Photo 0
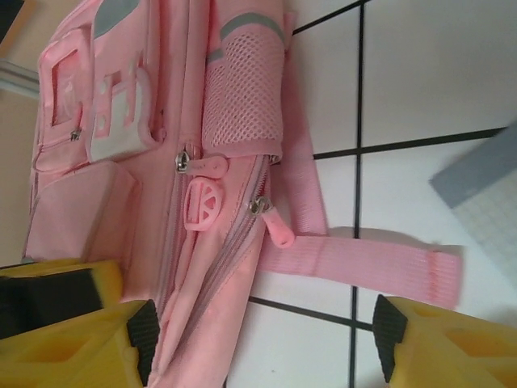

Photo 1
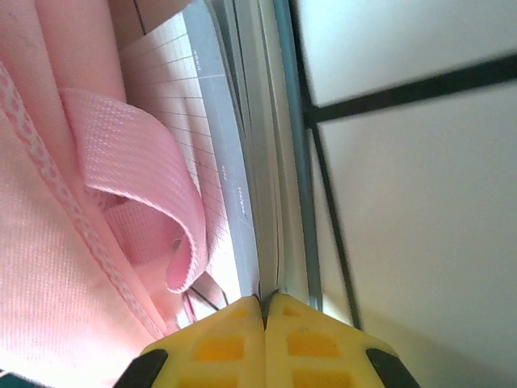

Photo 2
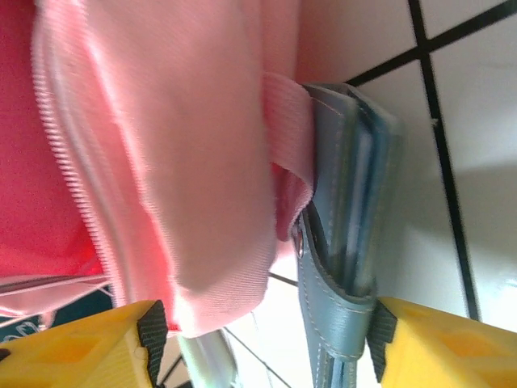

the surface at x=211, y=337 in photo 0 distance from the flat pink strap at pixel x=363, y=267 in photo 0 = 106 millimeters
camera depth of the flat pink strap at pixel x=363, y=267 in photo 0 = 179 millimeters
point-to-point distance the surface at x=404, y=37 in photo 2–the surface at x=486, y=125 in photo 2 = 37 millimeters
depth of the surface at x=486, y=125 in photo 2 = 86 millimeters
